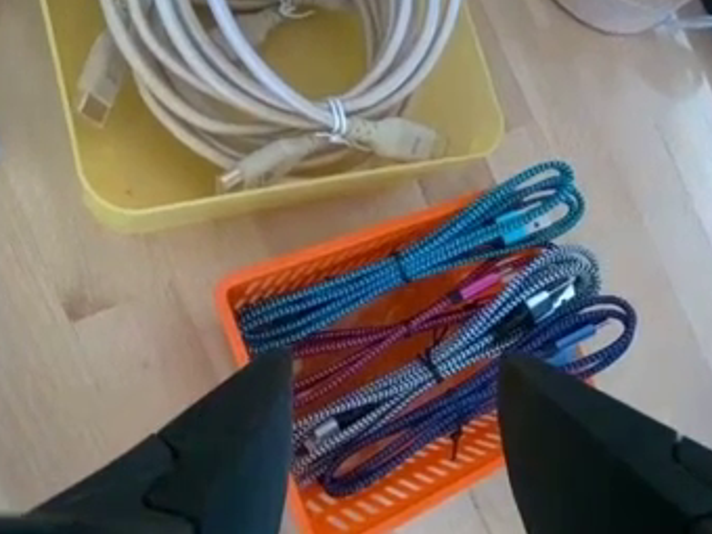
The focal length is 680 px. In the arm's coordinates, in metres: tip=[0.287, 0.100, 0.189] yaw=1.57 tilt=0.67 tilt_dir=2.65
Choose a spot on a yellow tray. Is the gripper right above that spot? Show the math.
Yellow tray: at (302, 15)
Spot straight below the gripper: (194, 399)
Error right in the image ~ 0.044 m
Error up in the image ~ 0.192 m
Image right, in the arm's axes = (cos(yaw), sin(yaw)) = (cos(1.57), sin(1.57)) = (0.001, 1.000)
Image up, in the arm's axes = (-sin(yaw), cos(yaw)) = (-1.000, 0.001)
Move = error right * image right + error up * image up = 0.044 * (0.001, 1.000) + 0.192 * (-1.000, 0.001) = (-0.192, 0.044) m
Target = tip + move = (0.287, 0.100) + (-0.192, 0.044) = (0.095, 0.144) m
Distance to move = sqrt((-0.192)**2 + 0.044**2) = 0.197 m
Lined up (within 0.02 m)? 0.197 >= 0.02, so no
